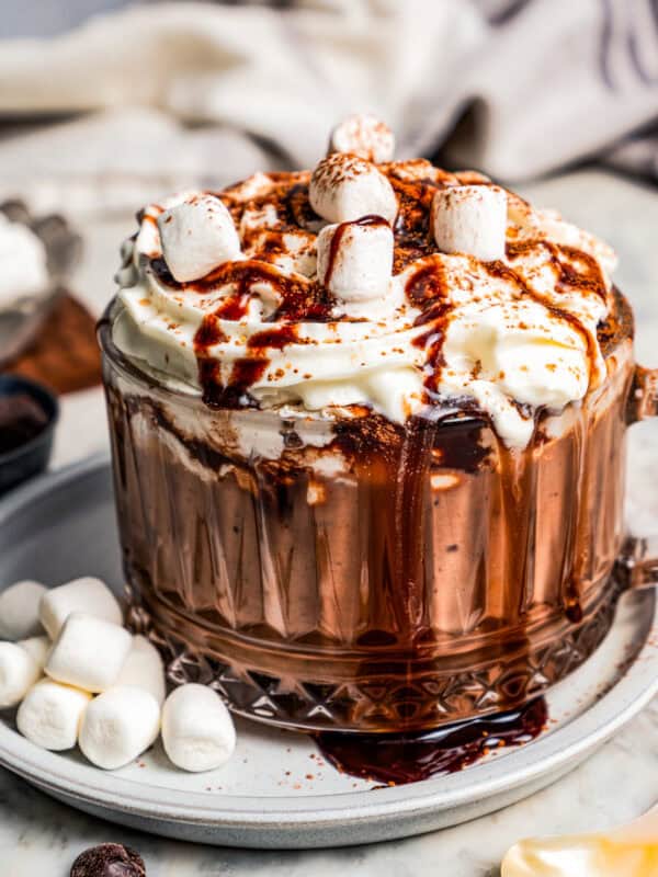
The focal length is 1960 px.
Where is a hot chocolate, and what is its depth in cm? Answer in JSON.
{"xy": [367, 440], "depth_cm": 31.4}
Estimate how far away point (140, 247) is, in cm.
34.7
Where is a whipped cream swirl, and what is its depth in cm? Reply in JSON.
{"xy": [386, 333], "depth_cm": 31.4}
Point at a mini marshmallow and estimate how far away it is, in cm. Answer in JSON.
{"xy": [197, 729], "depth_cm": 33.1}
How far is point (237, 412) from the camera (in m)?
0.317
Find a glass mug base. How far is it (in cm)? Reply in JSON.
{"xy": [374, 675], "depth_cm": 33.7}
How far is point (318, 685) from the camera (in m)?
0.340
